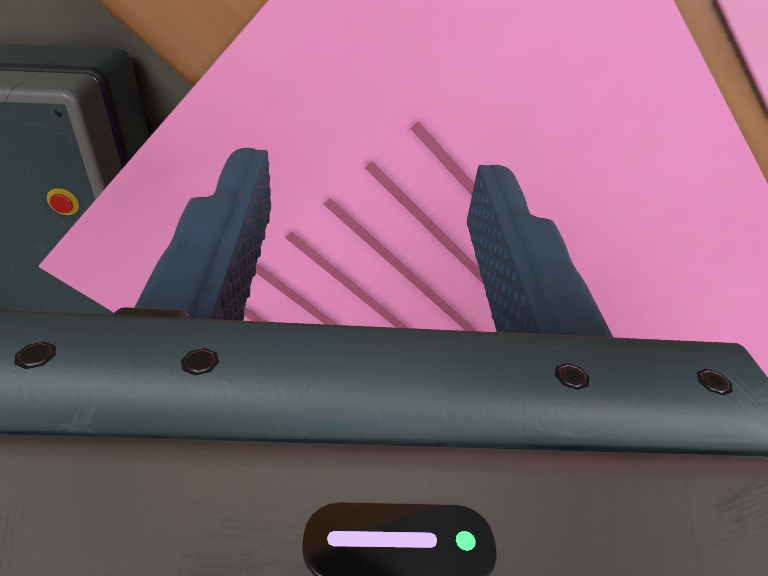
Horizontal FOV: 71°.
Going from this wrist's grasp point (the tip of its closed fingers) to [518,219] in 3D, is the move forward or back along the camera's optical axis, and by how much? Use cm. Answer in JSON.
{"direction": "back", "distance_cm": 2.9}

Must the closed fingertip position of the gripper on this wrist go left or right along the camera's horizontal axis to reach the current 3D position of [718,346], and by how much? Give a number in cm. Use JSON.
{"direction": "right", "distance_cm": 5.4}

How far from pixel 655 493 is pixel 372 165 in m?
0.273

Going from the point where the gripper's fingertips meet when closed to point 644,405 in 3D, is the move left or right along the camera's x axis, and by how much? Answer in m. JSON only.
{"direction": "right", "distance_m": 0.038}

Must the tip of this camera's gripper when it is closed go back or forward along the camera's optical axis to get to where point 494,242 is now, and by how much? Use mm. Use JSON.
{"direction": "back", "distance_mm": 26}

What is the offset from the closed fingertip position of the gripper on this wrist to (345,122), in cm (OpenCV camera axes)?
(-1.8, -6.2, 14.0)

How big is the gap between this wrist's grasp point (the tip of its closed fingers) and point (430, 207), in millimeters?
179

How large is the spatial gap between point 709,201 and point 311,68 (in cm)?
25.5

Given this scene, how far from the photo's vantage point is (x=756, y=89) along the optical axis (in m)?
0.299

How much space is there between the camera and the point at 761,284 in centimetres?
38.1

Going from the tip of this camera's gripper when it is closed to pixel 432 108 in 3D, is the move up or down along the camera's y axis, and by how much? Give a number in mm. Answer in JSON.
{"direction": "up", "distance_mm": 69}

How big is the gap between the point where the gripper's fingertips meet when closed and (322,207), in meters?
0.177

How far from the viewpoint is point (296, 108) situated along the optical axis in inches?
11.63

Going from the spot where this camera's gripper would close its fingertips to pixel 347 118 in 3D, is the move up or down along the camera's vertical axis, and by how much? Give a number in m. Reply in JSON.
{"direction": "up", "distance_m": 0.064}

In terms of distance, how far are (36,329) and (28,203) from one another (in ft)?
3.138

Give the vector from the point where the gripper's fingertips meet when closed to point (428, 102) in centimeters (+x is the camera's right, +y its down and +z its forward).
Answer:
(2.8, -7.1, 13.4)

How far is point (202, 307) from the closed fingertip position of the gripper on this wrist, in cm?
7.7

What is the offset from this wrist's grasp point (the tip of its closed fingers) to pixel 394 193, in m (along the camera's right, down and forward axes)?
(0.010, -0.027, 0.165)

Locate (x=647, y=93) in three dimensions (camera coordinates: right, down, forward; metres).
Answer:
(0.144, -0.106, 0.296)

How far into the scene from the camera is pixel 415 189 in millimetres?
328
